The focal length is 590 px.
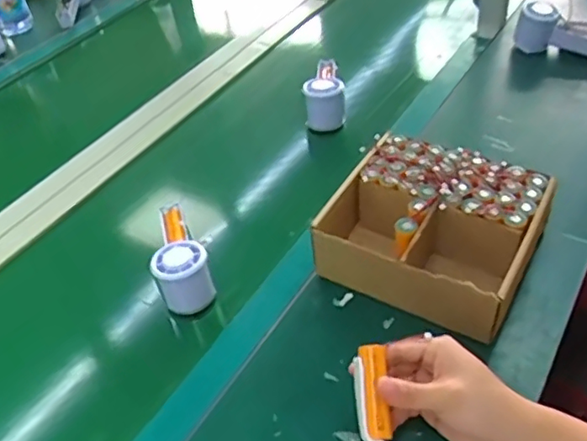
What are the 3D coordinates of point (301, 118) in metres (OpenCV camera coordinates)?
(0.012, -0.154, 0.888)

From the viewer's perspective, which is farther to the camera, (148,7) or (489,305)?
(148,7)

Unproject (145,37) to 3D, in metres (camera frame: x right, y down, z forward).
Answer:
(-0.383, -0.471, 1.517)

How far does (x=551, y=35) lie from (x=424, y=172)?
1.425ft

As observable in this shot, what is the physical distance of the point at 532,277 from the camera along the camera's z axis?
599mm

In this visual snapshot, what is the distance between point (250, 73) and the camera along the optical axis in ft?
2.912

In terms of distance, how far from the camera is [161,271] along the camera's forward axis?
1.943ft

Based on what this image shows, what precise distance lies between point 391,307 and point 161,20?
45.38 inches

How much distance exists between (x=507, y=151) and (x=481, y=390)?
40.9 cm

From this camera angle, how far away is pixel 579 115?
0.867 metres

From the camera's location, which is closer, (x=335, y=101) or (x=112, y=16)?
(x=335, y=101)

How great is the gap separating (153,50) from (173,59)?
0.184 ft

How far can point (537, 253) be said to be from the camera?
618 mm

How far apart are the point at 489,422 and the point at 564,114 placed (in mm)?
604

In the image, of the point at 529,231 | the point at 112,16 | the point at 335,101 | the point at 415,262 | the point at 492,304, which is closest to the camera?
the point at 492,304

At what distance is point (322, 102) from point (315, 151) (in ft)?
0.309

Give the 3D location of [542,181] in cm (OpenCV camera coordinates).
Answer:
(25.2, -3.9, 59.4)

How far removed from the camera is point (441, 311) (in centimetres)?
55.2

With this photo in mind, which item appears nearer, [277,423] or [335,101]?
[277,423]

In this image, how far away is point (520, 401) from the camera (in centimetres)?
45.4

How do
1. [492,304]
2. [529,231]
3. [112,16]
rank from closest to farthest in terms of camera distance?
[492,304], [529,231], [112,16]

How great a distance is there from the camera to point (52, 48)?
117.6 centimetres

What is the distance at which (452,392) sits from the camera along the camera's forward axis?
0.449 meters
